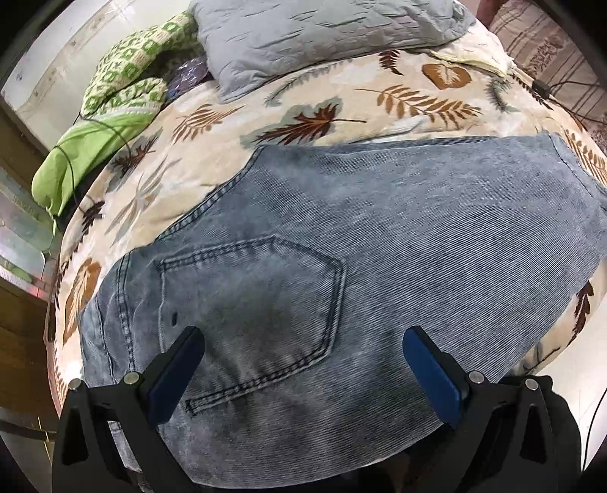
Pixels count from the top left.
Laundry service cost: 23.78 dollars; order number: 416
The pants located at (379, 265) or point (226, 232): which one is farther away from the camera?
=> point (226, 232)
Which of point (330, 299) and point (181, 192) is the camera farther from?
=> point (181, 192)
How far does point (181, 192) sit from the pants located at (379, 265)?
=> 23.7 centimetres
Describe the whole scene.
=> A denim garment with a stitched pocket is spread out over a cream cloth printed with brown and dark leaves. A pillow lies behind it, with a bright green patterned cloth off to the left. Two dark gripper fingers reach in from the bottom of the view.
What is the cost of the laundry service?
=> The laundry service costs 23.78 dollars.
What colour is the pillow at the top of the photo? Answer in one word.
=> Grey
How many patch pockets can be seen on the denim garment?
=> Just one
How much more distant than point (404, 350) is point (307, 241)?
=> 6.2 centimetres
